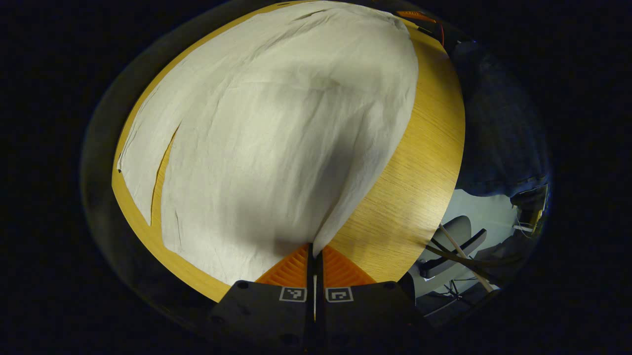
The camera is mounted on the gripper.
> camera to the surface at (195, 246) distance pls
14.6 centimetres
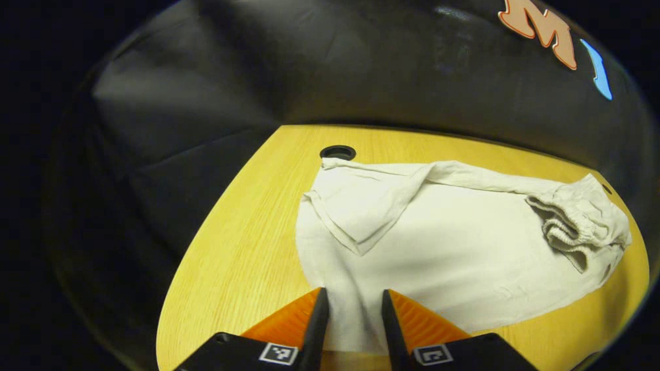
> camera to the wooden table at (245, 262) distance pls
16.8 centimetres
